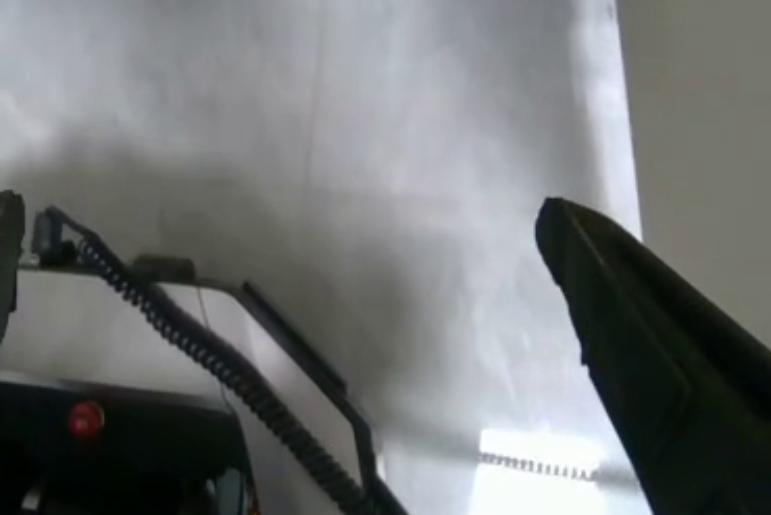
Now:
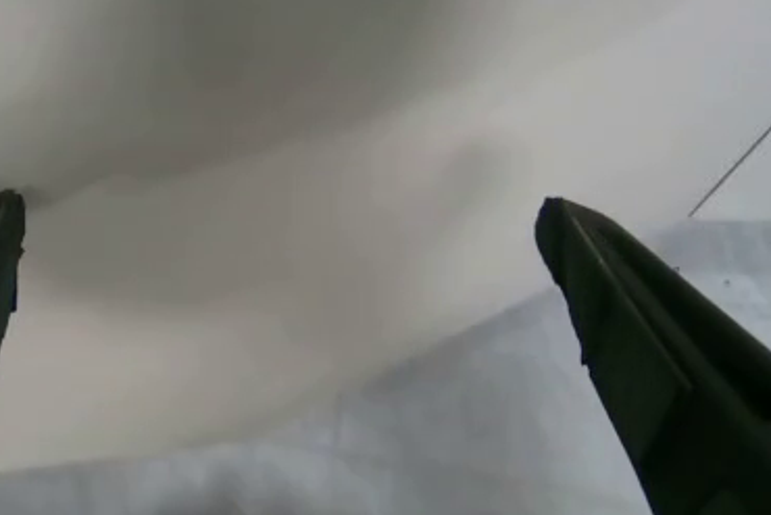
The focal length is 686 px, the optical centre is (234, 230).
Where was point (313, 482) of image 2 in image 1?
[279, 211]
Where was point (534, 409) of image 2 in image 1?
[472, 129]
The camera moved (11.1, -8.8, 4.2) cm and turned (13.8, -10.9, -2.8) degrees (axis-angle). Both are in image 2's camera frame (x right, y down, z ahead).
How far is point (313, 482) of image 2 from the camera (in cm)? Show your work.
In image 1: (279, 211)
Lens distortion: small
With the camera's turn undone = (279, 211) rotated by (-13.8, 10.9, 2.8) degrees = (413, 387)
Shift in x = 413 - 313 = 100 px
Pixels from centre = 413 - 234 = 179 px
Depth = (focal length · move right - pixels from centre · move ahead) / shift = (686 · 11.1 - 179 · 4.2) / 100 = (7614.6 - 751.8) / 100 = 6862.8 / 100 = 68.6 cm
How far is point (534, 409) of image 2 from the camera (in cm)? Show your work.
In image 1: (472, 129)
Lens distortion: small
With the camera's turn undone = (472, 129) rotated by (-13.8, 10.9, 2.8) degrees = (631, 310)
Shift in y = 310 - 409 = -99 px
Pixels from centre = 310 - 230 = 80 px
Depth = (focal length · move down - pixels from centre · move ahead) / shift = (686 · (-8.8) - 80 · 4.2) / (-99) = (-6036.8 - 336) / (-99) = -6372.8 / (-99) = 64.4 cm
